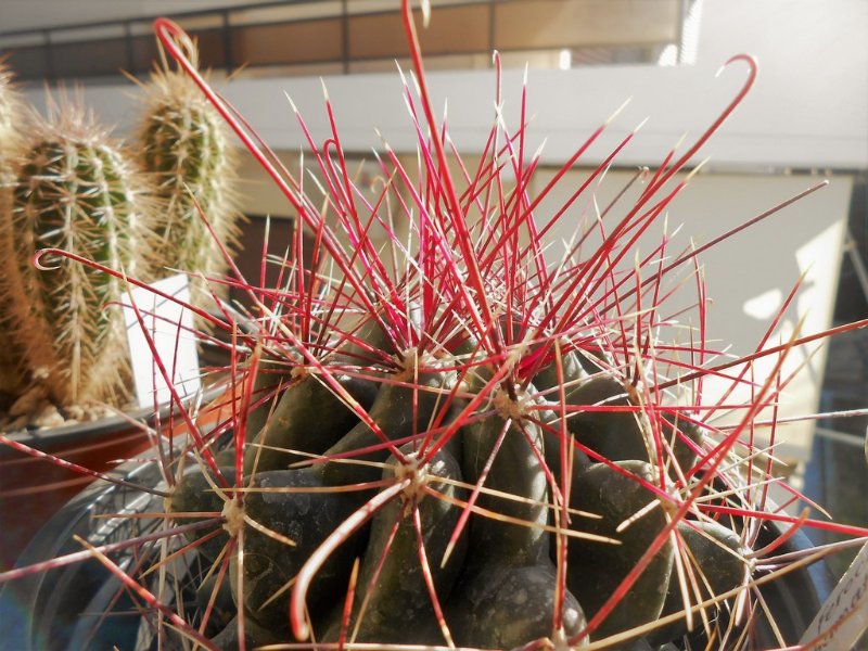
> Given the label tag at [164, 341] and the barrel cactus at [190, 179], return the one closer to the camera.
the label tag
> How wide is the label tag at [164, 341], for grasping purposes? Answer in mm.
23 mm
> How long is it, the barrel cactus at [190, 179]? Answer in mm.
117 mm
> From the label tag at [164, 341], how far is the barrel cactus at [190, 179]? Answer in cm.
11.8 cm
